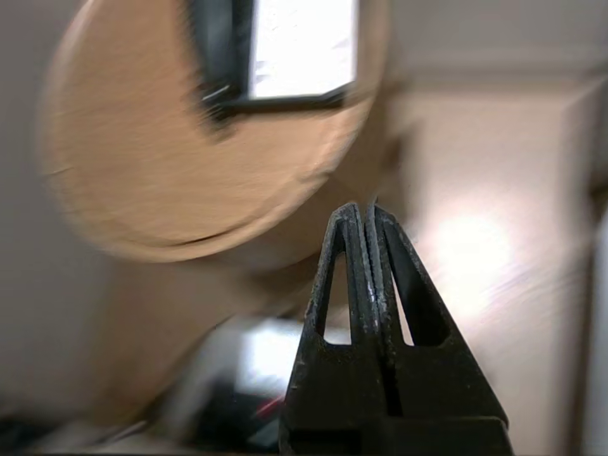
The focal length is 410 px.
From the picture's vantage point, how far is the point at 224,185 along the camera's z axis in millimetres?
400

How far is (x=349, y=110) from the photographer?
336 millimetres

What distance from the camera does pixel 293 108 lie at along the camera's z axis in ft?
1.158

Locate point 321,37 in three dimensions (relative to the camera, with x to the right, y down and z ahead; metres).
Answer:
(0.015, -0.154, 0.325)

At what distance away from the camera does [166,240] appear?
421mm

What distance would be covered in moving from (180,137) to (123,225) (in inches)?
4.55

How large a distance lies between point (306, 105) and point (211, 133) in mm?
119

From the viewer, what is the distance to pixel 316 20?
0.326 meters

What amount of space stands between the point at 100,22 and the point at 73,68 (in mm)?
63

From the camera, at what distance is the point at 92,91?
491 millimetres

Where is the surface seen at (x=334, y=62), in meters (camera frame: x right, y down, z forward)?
(0.025, -0.132, 0.321)

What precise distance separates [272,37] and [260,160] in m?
0.106

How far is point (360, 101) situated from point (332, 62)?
1.50 inches

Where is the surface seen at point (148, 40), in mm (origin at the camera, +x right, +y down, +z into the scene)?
(-176, -214, 468)

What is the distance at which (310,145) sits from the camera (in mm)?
356

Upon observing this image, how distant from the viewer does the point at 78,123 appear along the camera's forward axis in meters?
0.492

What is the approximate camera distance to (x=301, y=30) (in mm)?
333
